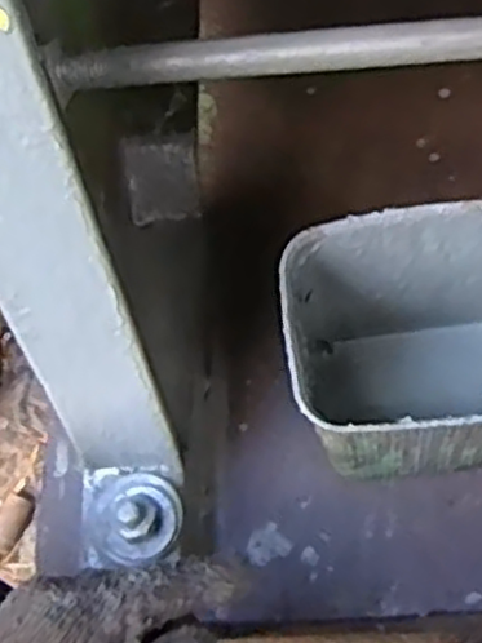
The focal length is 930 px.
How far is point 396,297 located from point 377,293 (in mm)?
15

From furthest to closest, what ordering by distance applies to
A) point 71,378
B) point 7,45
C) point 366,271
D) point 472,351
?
point 472,351, point 366,271, point 71,378, point 7,45

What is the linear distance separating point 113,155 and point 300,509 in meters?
0.27

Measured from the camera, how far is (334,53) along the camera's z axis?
434 millimetres

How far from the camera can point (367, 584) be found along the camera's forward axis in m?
0.59

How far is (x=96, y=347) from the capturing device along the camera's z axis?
18.85 inches

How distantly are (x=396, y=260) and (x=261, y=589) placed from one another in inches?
8.90

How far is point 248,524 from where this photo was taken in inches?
24.20

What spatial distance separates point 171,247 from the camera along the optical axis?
0.67 metres

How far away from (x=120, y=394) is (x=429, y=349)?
0.706 ft

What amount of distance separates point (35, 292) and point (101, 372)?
66 mm

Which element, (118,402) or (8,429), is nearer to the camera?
(118,402)

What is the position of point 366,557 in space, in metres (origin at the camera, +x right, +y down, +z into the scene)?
(0.081, 0.152, 0.592)

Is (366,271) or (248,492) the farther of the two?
(248,492)

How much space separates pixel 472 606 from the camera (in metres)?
0.56

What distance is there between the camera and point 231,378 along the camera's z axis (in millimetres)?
651

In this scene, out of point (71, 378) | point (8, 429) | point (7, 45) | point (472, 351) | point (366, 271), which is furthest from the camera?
point (8, 429)

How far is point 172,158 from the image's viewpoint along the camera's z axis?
65.4 centimetres

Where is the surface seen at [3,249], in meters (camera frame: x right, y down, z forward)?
(-0.107, -0.032, 0.429)

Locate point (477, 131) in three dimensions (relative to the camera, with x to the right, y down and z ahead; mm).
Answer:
(178, -143, 684)

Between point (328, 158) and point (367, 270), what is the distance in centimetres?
19.0

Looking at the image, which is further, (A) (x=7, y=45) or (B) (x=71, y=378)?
(B) (x=71, y=378)

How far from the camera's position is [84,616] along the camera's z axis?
372 mm
